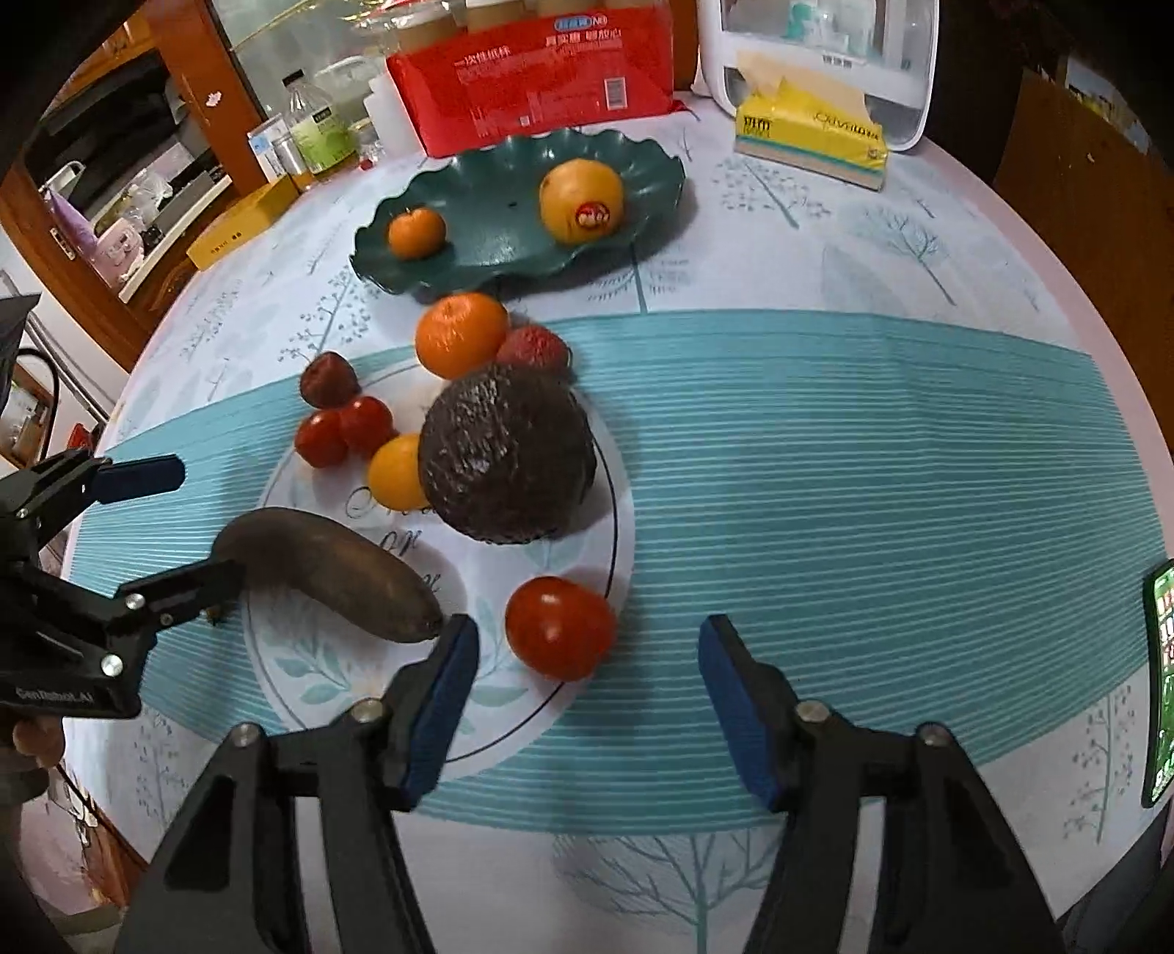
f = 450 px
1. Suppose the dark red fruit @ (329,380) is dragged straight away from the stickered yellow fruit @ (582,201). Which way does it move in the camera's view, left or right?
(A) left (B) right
(A)
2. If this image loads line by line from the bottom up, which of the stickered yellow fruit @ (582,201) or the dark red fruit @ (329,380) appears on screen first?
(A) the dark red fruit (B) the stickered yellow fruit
(A)
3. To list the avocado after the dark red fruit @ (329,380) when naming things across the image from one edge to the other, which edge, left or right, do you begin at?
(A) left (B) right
(A)
